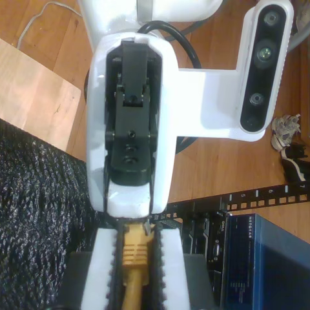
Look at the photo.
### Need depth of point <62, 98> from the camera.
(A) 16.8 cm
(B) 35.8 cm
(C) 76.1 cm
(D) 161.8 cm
(C) 76.1 cm

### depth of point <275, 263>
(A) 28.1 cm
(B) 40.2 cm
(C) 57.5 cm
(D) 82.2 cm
(C) 57.5 cm

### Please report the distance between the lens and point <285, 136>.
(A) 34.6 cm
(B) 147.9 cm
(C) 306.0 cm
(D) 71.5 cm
(C) 306.0 cm

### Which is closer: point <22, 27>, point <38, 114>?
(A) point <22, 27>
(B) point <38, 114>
(B) point <38, 114>

